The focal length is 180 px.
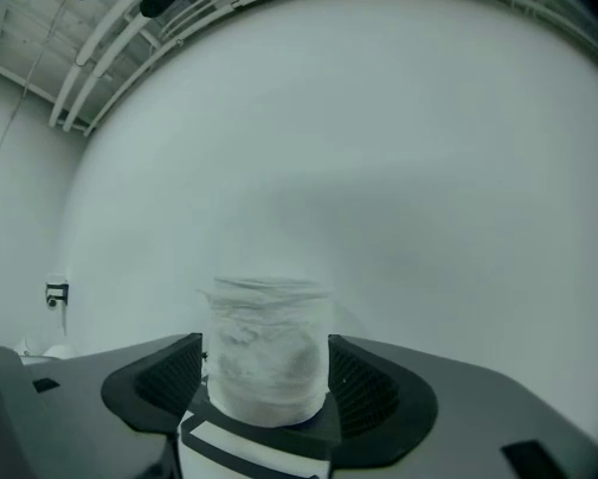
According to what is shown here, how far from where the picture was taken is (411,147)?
7.73 inches

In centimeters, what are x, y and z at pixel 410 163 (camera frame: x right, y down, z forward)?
(13.3, -8.9, 19.3)

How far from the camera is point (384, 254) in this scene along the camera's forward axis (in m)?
0.178

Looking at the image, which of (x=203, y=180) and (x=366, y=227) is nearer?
(x=366, y=227)

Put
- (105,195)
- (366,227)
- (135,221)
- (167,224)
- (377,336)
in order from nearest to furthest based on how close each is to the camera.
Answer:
1. (377,336)
2. (366,227)
3. (167,224)
4. (135,221)
5. (105,195)

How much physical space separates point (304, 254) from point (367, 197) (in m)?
0.094

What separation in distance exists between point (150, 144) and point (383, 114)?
55.8 centimetres

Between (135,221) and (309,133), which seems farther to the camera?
(135,221)

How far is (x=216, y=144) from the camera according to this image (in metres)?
0.279

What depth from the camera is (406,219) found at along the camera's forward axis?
180 mm

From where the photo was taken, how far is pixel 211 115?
310mm

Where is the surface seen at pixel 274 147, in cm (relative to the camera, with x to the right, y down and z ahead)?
(-3.3, -13.3, 24.3)

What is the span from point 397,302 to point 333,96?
295mm

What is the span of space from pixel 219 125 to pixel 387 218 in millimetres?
332

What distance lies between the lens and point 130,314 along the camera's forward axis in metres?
0.241

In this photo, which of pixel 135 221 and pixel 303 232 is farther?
pixel 135 221

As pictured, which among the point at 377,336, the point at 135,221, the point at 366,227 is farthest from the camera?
the point at 135,221

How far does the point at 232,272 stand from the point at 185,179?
0.682 feet

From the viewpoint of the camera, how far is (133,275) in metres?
0.260

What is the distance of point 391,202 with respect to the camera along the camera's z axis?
0.617 feet

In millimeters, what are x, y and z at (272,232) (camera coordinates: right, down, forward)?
(-31, -8, 211)

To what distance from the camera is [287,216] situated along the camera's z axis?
0.212 m

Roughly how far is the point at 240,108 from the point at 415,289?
392mm
